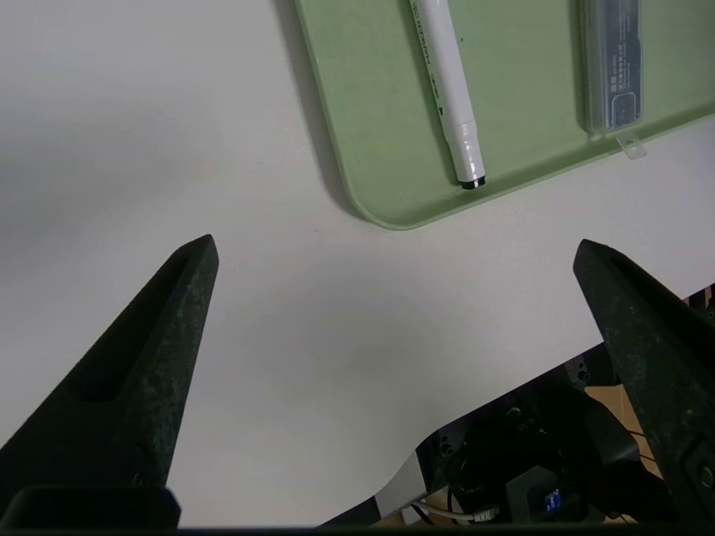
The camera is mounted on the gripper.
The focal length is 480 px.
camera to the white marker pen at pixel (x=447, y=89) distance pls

I'd say 9.6 inches.

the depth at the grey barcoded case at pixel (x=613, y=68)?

The grey barcoded case at pixel (x=613, y=68) sits about 11.0 inches away.

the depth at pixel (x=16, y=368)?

Looks like 8.5 inches.

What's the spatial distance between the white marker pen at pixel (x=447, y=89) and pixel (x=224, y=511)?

Close to 10.3 inches.

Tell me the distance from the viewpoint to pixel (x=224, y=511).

It's 10.6 inches away.

